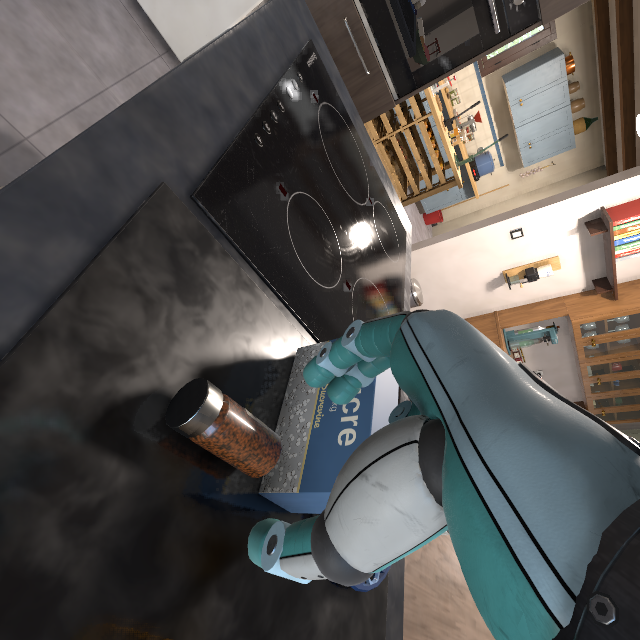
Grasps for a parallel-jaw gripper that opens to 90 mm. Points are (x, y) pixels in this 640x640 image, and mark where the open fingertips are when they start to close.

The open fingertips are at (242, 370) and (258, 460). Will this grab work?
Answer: No

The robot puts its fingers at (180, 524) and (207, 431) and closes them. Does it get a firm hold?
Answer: No

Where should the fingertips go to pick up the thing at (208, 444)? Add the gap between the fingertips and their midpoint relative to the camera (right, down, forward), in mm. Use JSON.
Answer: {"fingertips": [[211, 488], [226, 386]], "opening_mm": 81, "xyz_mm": [-82, 94, 305]}

